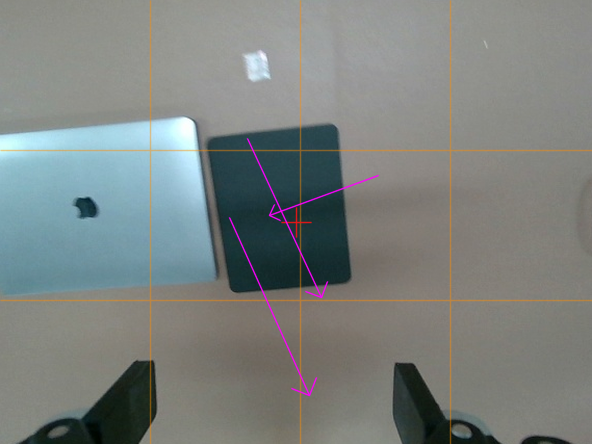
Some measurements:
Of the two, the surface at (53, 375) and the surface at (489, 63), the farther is the surface at (53, 375).
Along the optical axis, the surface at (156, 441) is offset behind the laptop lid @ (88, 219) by 4 in.
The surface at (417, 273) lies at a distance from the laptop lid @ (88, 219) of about 17 in.
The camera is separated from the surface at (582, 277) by 20 in.
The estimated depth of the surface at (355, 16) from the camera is 18 in.
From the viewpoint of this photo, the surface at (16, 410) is 24 in away.
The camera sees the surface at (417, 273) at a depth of 21 in.
